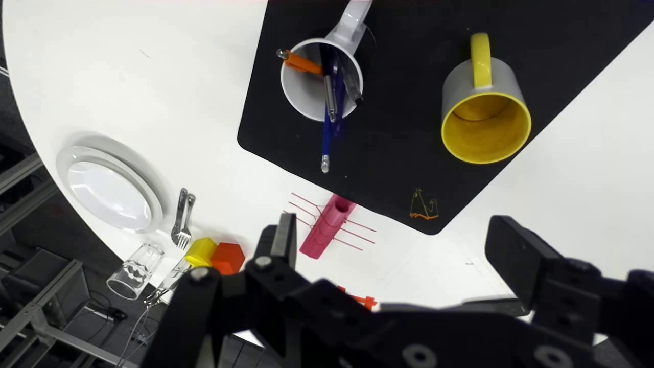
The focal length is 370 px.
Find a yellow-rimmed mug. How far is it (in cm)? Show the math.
Pixel: (487, 118)
Endpoints: (461, 63), (499, 160)
Span in the image = √((499 - 461)² + (160 - 63)²) = 104 px
Physical span ≈ 11.9 cm
Depth = focal length × physical span / span in the image = 370 × 11.9 / 104 = 42.3 cm
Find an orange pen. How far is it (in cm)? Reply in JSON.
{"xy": [296, 62], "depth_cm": 37.9}
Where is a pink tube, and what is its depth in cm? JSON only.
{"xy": [339, 207], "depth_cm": 62.4}
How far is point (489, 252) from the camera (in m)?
0.16
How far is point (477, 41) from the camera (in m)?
0.38
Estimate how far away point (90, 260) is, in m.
2.83
